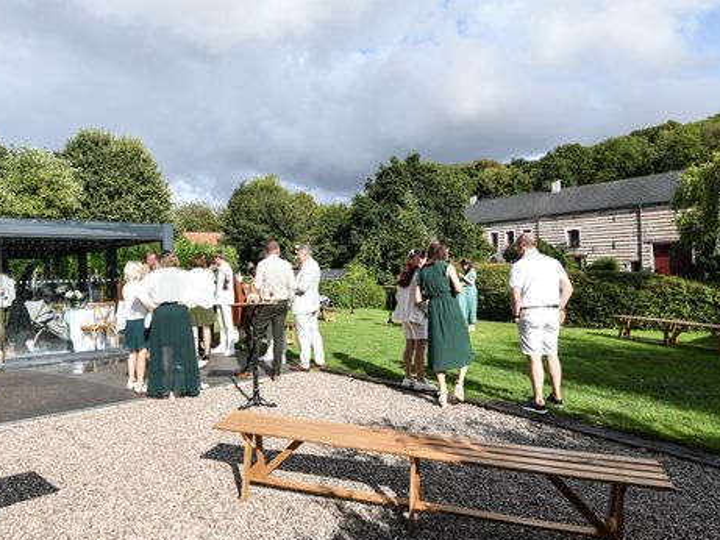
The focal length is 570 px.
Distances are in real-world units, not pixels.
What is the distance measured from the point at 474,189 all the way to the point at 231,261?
51851 mm

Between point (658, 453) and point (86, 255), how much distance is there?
14.8 m

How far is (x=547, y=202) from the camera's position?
144 feet

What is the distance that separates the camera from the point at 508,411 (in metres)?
6.60

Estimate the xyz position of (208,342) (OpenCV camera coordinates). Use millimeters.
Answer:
(-2704, 1294, 9991)

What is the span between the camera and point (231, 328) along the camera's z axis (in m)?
11.0

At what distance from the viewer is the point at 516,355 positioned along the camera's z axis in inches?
445

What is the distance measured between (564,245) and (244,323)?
1334 inches

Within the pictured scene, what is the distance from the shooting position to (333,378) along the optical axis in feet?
28.5

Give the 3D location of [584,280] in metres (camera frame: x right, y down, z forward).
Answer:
(6.67, 0.31, 17.92)

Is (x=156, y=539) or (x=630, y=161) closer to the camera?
(x=156, y=539)

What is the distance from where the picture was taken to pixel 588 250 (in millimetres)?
39715

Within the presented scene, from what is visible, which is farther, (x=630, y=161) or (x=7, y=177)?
(x=630, y=161)

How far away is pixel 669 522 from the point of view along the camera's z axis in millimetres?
3985

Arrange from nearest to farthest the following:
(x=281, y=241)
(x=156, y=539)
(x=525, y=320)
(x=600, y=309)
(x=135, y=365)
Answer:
(x=156, y=539) < (x=525, y=320) < (x=135, y=365) < (x=600, y=309) < (x=281, y=241)

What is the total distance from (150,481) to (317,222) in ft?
135

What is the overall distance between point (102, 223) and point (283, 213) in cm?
3913

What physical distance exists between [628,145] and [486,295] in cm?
5990

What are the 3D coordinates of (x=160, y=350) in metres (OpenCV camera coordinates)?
(-2.58, 1.04, 7.17)

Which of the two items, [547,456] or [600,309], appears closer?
[547,456]

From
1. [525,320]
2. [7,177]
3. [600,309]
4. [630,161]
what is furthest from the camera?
[630,161]

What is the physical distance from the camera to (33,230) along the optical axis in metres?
9.91

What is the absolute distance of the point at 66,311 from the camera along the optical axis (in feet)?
36.9
